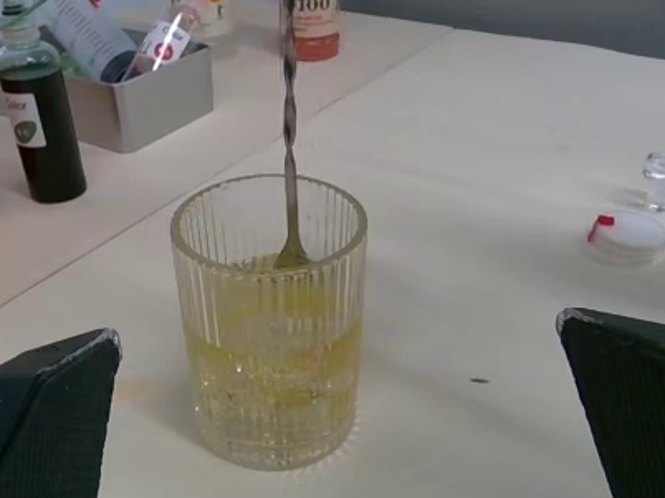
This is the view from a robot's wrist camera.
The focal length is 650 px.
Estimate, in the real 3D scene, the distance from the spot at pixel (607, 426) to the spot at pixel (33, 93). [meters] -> That's roughly 0.382 meters.
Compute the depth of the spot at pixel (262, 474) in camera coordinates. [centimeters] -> Around 24.6 centimeters.
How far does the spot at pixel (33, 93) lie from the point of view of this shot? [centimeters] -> Looks like 38.2 centimeters.
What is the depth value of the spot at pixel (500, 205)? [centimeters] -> Approximately 42.2 centimeters.
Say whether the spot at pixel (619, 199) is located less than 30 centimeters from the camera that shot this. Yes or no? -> No
